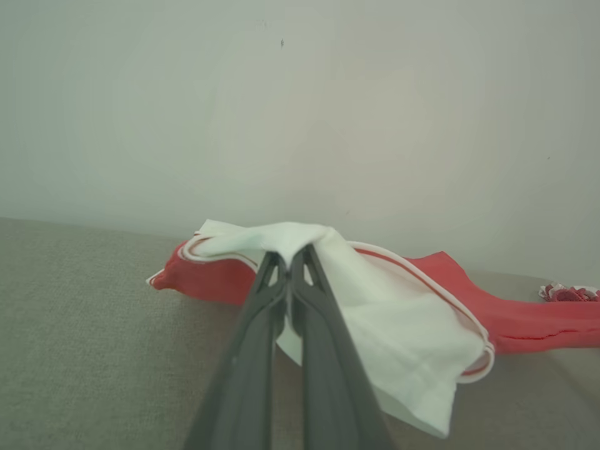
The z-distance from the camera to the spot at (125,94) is 0.427 meters.
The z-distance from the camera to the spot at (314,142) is 0.517 meters.
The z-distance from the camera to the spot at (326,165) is 0.541 meters.
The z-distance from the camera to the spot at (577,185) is 0.684 meters.
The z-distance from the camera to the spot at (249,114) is 0.477 meters.
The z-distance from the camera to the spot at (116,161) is 0.465 meters.
